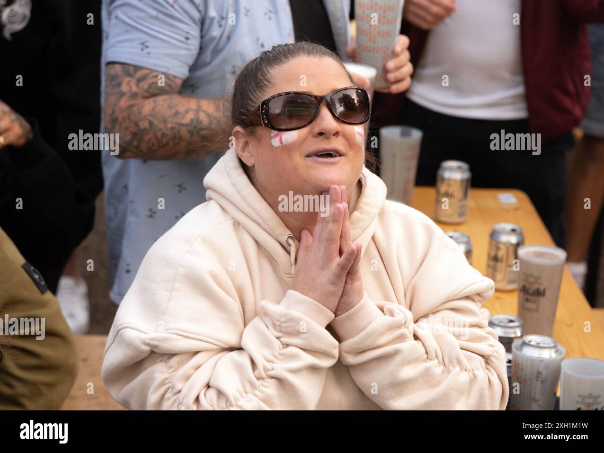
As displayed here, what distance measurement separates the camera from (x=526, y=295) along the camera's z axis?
220 centimetres

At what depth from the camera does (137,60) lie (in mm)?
2095

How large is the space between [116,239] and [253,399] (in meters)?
1.28

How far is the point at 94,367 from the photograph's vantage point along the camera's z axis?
2341 millimetres

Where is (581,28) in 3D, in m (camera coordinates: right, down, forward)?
(1.15, -0.82, 3.22)

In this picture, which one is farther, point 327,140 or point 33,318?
point 33,318

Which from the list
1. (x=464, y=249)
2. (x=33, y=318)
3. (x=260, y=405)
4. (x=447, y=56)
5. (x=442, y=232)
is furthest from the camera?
(x=447, y=56)

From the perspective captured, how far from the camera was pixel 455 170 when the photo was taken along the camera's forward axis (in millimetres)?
2854

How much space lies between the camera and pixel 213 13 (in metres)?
2.11

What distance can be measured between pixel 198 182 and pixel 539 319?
1048 mm

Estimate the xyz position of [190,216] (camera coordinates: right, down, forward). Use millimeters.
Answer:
(-224, -21, 1567)

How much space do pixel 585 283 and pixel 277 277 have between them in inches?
132

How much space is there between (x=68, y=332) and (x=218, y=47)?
0.87 m

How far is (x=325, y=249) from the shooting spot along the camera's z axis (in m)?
1.42

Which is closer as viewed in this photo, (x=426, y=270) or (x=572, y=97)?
(x=426, y=270)

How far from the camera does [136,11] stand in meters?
2.08

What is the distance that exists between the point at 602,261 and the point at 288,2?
3447 mm

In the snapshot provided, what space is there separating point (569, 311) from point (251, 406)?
1305 millimetres

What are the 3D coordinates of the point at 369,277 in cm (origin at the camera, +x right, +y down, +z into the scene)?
(14, 10, 157)

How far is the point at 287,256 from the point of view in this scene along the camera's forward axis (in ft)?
4.98

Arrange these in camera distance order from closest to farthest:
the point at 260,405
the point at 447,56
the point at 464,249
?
1. the point at 260,405
2. the point at 464,249
3. the point at 447,56

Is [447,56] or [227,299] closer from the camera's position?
[227,299]

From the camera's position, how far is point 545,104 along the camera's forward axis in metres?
3.18
